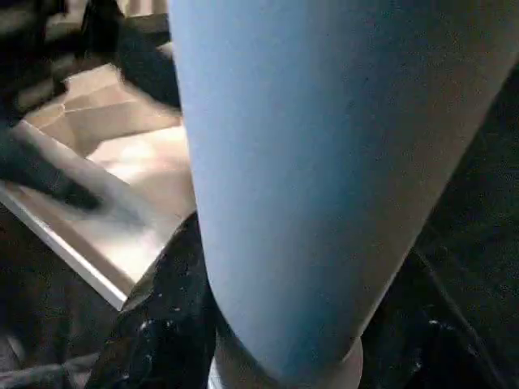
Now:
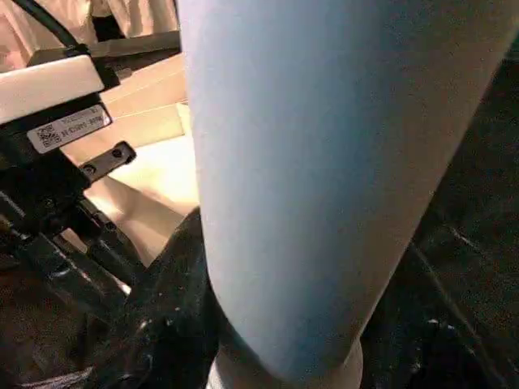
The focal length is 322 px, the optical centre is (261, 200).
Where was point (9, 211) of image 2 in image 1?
out of view
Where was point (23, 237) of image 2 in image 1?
out of view
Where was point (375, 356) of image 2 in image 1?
on the gripper
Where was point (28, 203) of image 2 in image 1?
out of view
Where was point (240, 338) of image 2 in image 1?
on the gripper
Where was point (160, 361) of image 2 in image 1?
on the gripper
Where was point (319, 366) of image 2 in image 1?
on the gripper
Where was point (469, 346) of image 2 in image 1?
on the gripper
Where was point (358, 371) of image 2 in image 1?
on the gripper
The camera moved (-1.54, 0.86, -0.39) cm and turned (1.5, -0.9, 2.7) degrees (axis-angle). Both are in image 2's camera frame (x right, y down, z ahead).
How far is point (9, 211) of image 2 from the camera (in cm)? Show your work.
Match in image 1: out of view, so can't triangulate
Estimated depth ≈ 16.3 cm
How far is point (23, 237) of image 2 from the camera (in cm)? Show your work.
Match in image 1: out of view, so can't triangulate
Estimated depth ≈ 17.0 cm
